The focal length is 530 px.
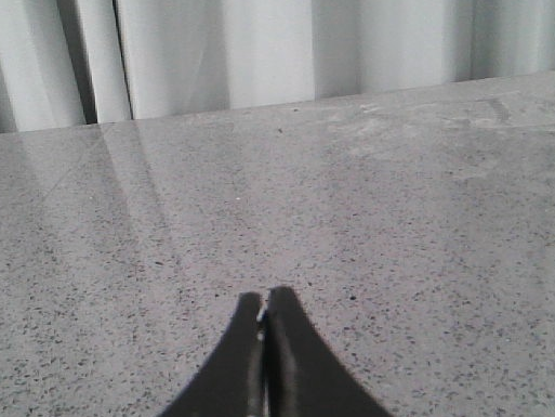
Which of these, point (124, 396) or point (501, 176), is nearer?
point (124, 396)

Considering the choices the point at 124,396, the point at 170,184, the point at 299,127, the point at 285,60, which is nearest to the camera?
the point at 124,396

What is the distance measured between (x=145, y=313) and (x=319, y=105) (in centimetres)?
40.6

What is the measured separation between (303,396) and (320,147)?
434mm

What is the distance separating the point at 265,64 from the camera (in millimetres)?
654

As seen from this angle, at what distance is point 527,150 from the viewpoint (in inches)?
17.34

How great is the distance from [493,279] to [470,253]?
27 millimetres

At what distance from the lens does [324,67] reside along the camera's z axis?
65.7cm

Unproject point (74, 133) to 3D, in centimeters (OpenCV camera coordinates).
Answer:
(-24.4, -9.0, 63.4)

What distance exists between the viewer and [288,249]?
0.337m

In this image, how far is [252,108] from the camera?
0.657 m

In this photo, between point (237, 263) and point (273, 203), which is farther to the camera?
point (273, 203)

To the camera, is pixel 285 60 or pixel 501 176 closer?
pixel 501 176

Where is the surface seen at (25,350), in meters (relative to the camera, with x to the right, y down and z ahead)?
(-0.129, 0.072, 0.274)

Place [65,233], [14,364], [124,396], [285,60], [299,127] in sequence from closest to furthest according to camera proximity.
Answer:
[124,396] < [14,364] < [65,233] < [299,127] < [285,60]

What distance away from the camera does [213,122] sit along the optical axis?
0.615 m

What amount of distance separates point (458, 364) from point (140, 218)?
0.252 metres

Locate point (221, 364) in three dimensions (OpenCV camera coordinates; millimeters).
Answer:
(-9, 24, 84)

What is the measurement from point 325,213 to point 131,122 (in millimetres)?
366

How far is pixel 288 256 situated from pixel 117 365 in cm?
12.0

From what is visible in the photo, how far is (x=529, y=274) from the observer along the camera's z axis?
0.288 meters

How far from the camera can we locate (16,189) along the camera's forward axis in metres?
0.487

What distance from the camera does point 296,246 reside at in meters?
0.339
